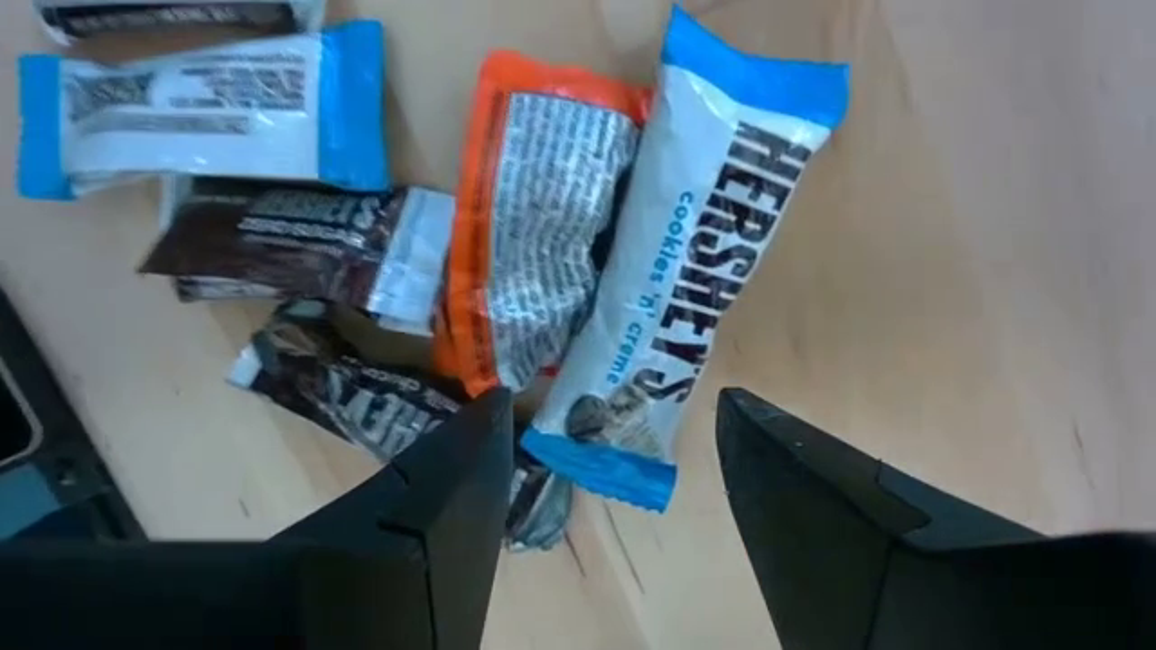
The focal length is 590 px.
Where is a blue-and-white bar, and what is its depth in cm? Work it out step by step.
Location: (696, 271)
Opposite edges: (607, 495), (760, 57)
Size in pixels = sqrt((760 - 607)^2 + (495 - 57)^2) = 464 px
Actual size ≈ 8.7 cm
Distance = focal length * actual size / size in pixels = 590 * 8.7 / 464 = 11.1 cm
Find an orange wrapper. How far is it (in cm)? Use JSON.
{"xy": [524, 215], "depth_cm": 10.0}
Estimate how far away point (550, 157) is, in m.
0.098
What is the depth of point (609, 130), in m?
0.098
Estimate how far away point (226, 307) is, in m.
0.149
